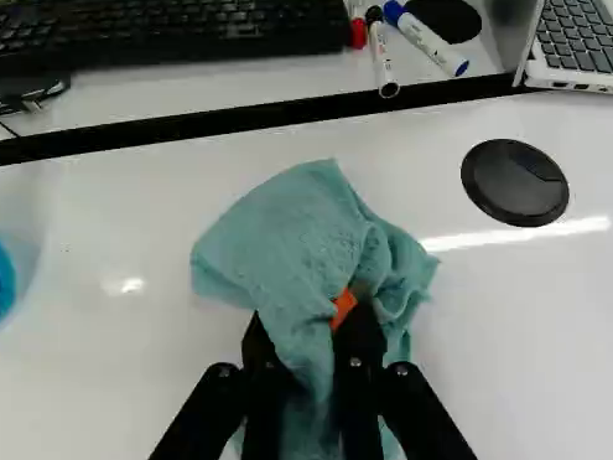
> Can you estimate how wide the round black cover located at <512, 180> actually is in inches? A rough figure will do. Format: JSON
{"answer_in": 4}
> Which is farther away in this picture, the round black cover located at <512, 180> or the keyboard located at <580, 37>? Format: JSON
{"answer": "keyboard"}
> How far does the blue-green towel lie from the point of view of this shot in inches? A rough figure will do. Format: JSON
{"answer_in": 5}
